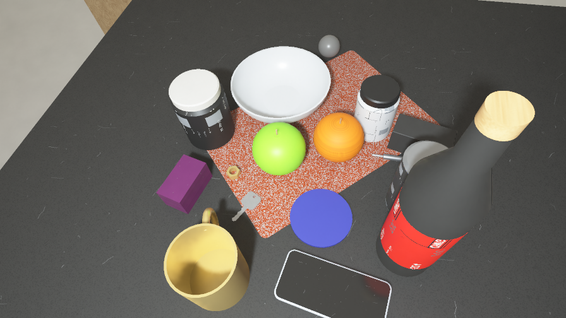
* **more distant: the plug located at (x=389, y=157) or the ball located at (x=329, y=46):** The ball
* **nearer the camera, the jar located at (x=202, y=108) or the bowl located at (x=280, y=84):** The jar
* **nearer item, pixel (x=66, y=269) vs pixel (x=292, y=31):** Pixel (x=66, y=269)
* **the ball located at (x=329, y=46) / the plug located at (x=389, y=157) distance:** 254 millimetres
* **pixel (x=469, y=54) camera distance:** 671 millimetres
